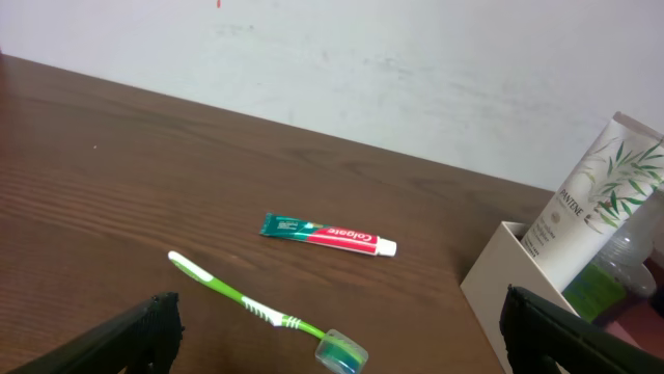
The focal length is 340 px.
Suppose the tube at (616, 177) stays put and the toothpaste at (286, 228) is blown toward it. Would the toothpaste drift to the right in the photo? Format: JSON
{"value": "yes"}
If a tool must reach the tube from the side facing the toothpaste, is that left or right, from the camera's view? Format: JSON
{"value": "left"}
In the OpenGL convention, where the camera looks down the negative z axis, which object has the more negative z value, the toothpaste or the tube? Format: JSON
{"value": "the toothpaste"}
